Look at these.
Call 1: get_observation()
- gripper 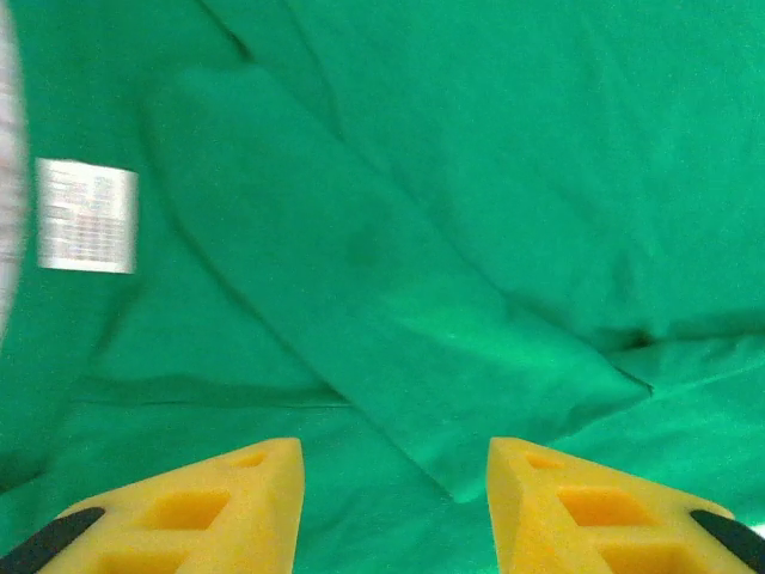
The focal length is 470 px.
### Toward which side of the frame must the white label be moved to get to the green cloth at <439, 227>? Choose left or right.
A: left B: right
B

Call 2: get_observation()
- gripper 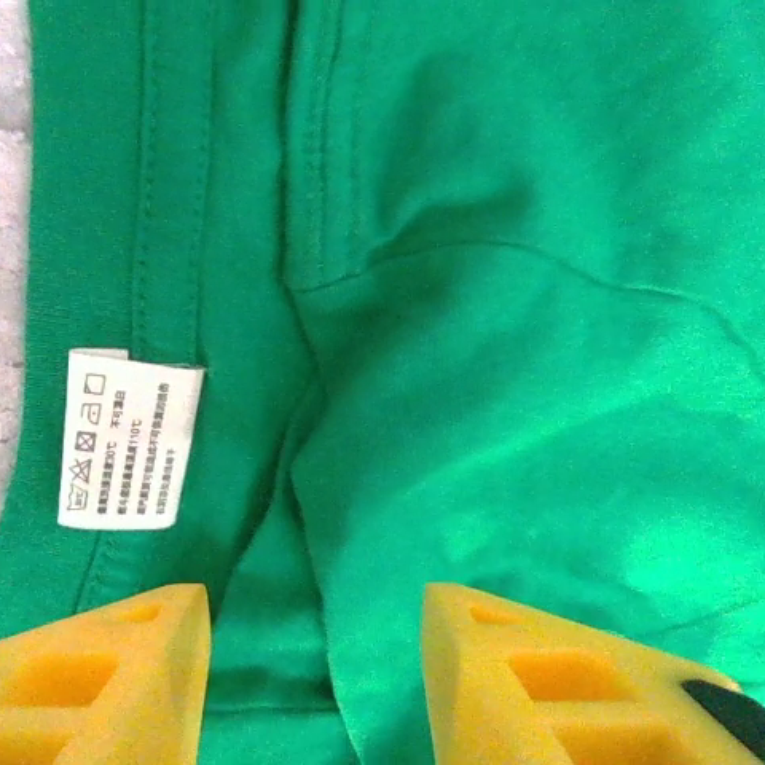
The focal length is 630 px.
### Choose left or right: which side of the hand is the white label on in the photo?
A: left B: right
A

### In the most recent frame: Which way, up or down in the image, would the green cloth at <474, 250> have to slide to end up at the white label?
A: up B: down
B

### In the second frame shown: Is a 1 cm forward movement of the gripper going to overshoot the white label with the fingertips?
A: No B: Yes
A

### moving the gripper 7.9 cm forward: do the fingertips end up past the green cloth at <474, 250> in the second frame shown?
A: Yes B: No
A

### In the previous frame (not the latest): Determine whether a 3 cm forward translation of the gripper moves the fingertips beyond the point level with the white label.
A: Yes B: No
B

